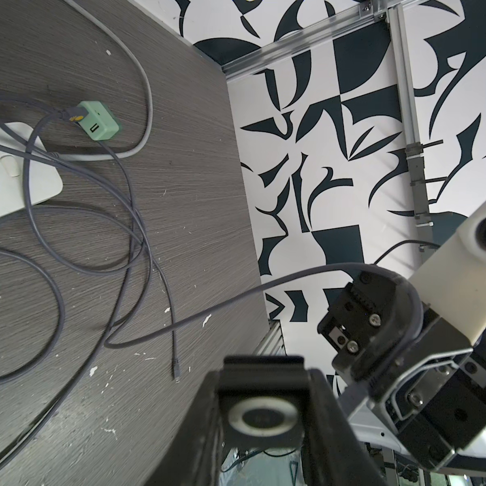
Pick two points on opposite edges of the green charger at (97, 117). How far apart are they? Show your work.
Real span ≈ 4.2 cm
Edge pixels: (84, 130), (108, 109)
Span in the image = sqrt((108 - 84)^2 + (130 - 109)^2) = 32 px
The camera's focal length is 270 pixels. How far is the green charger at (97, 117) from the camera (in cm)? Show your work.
Distance = focal length * real span / span in the image = 270 * 4.2 / 32 = 35.4 cm
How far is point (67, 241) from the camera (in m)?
0.33
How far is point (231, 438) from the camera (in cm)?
6.9
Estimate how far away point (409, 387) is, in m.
0.15
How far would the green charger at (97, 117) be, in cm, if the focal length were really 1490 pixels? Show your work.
Distance = focal length * real span / span in the image = 1490 * 4.2 / 32 = 195.6 cm
